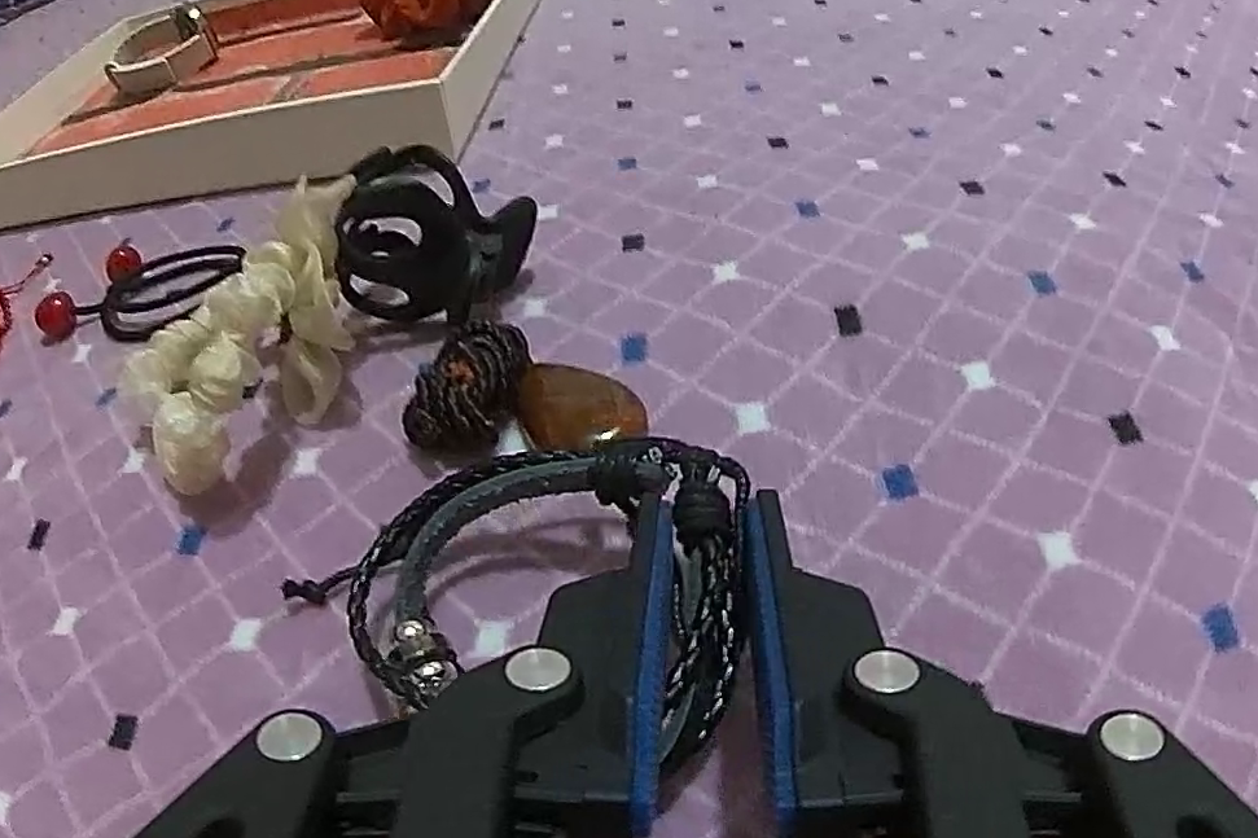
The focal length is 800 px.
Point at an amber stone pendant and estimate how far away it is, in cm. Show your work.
Location: (575, 403)
Opposite edges: (517, 406), (645, 406)
Size in pixels = 645 − 517 = 128 px
Actual size ≈ 2.9 cm
Depth = focal length × actual size ÷ size in pixels = 800 × 2.9 ÷ 128 = 18.1 cm
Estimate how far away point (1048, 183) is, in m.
0.242
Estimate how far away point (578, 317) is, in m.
0.212
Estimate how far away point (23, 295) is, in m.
0.245
